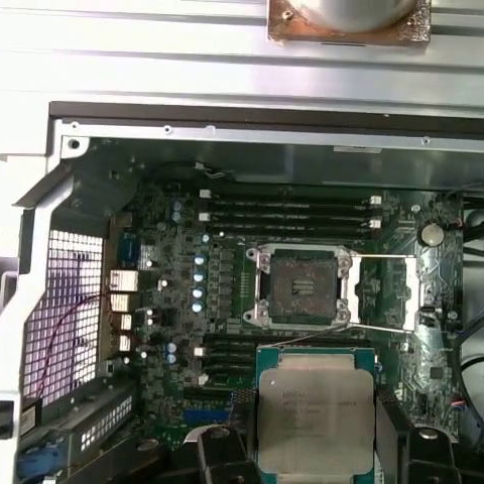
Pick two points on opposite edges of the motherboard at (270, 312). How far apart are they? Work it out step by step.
True size ≈ 30.2 cm
Edge pixels: (110, 312), (460, 312)
Apparent size = 460 - 110 = 350 px
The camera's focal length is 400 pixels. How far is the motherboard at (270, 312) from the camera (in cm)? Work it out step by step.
Depth = focal length · true size / apparent size = 400 · 30.2 / 350 = 34.5 cm
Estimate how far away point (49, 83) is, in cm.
38.6
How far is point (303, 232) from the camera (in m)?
0.36
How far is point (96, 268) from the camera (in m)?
0.31
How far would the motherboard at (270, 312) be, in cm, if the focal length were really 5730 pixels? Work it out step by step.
Depth = focal length · true size / apparent size = 5730 · 30.2 / 350 = 494.4 cm
